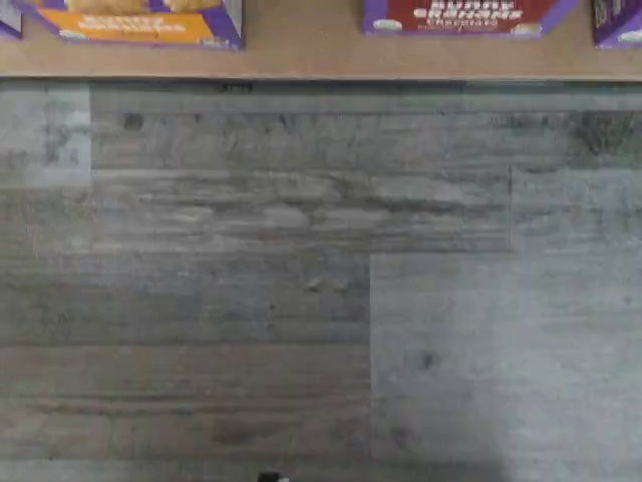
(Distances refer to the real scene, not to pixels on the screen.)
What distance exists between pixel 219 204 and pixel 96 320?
152mm

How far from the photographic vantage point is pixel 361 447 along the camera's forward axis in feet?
1.803

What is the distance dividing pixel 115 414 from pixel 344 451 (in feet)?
0.689

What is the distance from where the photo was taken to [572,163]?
540 millimetres

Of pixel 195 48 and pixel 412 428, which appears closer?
pixel 195 48

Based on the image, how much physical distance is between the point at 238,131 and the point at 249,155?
0.023 metres

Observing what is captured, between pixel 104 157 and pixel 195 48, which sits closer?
pixel 195 48

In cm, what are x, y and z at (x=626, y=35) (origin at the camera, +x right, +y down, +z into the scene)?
(21.3, -15.5, 43.7)

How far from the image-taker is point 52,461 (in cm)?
55.3

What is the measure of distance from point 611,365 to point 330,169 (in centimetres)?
30.6

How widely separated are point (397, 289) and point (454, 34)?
0.218 meters

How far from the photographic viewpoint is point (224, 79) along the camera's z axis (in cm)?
48.6

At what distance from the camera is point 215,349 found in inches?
21.59

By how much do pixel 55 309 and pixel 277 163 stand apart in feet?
0.785

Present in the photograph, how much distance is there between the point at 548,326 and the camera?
1.786ft

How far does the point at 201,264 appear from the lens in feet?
1.791

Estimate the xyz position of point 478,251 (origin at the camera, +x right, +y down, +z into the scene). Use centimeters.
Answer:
(13.4, 0.0, 54.3)

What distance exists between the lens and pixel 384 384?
21.55 inches

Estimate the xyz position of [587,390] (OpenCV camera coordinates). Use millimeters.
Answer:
(231, 123, 546)

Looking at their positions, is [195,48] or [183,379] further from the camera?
[183,379]

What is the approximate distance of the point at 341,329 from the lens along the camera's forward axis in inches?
21.51
